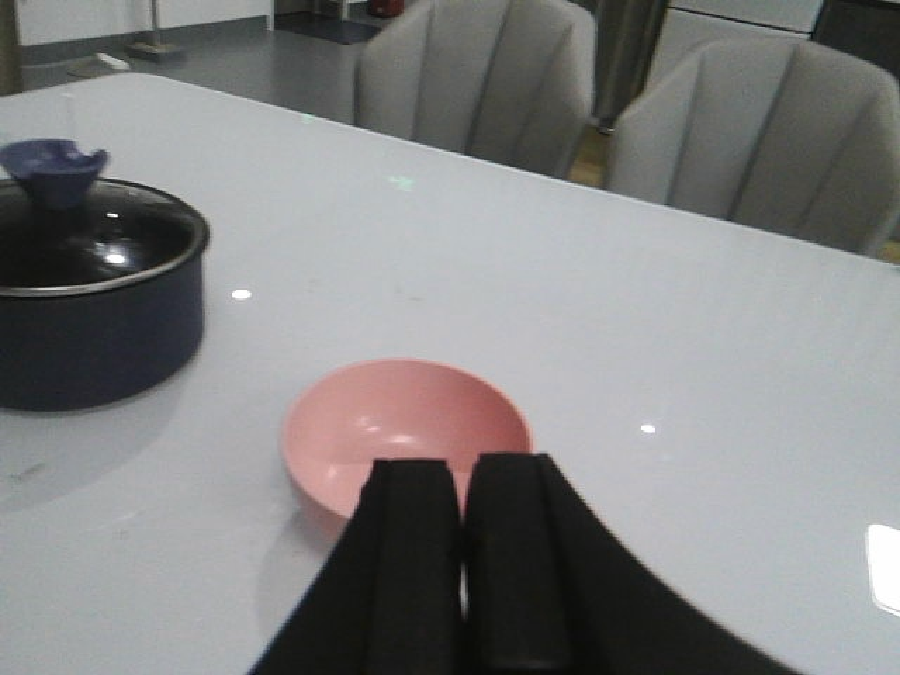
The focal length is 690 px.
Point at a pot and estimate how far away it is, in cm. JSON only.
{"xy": [101, 256], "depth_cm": 40.9}
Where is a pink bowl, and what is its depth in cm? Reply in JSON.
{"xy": [388, 408], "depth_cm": 41.8}
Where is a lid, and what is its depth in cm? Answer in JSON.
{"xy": [79, 235], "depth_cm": 41.8}
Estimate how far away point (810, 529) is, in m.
0.427
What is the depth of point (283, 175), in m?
0.807
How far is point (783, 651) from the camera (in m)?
0.351
